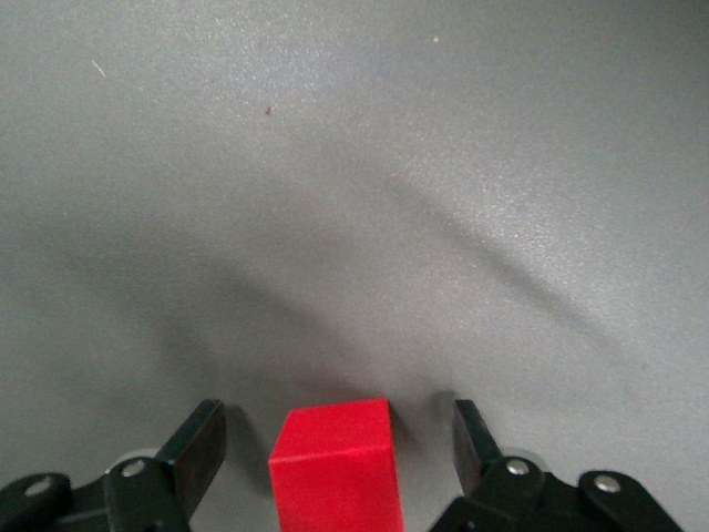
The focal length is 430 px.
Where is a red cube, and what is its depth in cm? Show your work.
Location: (334, 467)
Edge pixels: (271, 479), (395, 464)
Size in pixels = √((395 − 271)² + (479 − 464)²) = 125 px
True size ≈ 3.5 cm
Depth = focal length × true size ÷ size in pixels = 430 × 3.5 ÷ 125 = 12.0 cm
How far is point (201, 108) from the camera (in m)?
0.147
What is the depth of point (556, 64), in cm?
14.7
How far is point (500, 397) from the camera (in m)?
0.153
